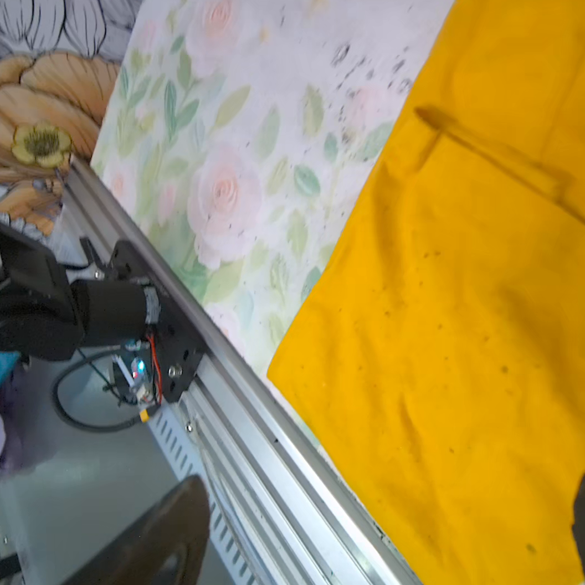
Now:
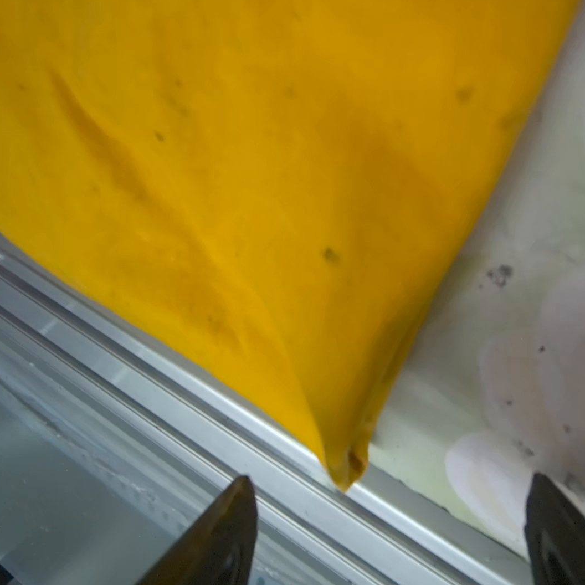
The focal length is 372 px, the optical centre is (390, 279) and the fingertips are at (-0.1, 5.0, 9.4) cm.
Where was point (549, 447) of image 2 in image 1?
out of view
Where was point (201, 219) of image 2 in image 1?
[444, 482]
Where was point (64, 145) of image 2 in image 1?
[390, 423]
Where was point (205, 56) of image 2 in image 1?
[496, 434]
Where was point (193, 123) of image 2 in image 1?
[470, 453]
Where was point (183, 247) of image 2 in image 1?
[425, 489]
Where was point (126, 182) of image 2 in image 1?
[415, 452]
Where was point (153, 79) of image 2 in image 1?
[462, 432]
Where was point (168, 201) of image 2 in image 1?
[429, 467]
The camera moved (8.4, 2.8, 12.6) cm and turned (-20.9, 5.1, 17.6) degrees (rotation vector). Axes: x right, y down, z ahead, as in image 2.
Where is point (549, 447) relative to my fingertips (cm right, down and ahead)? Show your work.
In image 1: out of view, so can't triangulate
Depth ≈ 10.0 cm
Right of the camera ≈ 4.3 cm
Down from the camera ≈ 4.2 cm
Offset = (right, down, depth) - fingertips = (4.3, 4.2, 10.0) - (-0.1, 5.0, 9.4) = (4.4, -0.8, 0.6) cm
Between the fingers? maybe
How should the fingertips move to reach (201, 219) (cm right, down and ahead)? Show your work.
In image 1: (444, 482)
Lens distortion: small
Without the rotation = (444, 482) rotated by (20.9, -5.1, -17.6) degrees = (439, 313)
Disparity in x = 439 - 201 = 238 px
Pixels from centre = 439 - 390 = 49 px
Depth = (focal length * move right - pixels from centre * move ahead) / disparity = (372 * 8.4 - 49 * 12.6) / 238 = (3124.8 - 617.4) / 238 = 2507.4 / 238 = 10.5 cm
Right of the camera = (x - centre x) * depth / focal length = (201 - 390) * 10.5 / 372 = -5.3 cm
Down from the camera = (y - centre y) * depth / focal length = (219 - 279) * 10.5 / 372 = -1.7 cm
Offset = (right, down, depth) - fingertips = (-5.3, -1.7, 10.5) - (-0.1, 5.0, 9.4) = (-5.2, -6.7, 1.1) cm
Between the fingers? no
